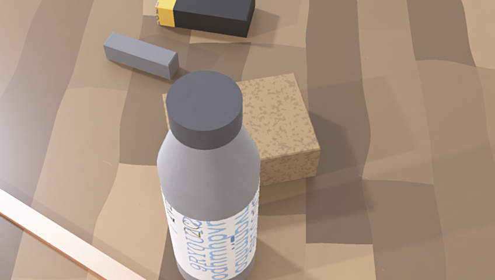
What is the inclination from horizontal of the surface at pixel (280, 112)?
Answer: 0 deg
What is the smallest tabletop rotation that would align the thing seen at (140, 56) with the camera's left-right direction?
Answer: 23 deg
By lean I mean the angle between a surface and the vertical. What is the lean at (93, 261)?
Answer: 90 deg
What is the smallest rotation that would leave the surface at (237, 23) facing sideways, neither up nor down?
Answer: 0 deg
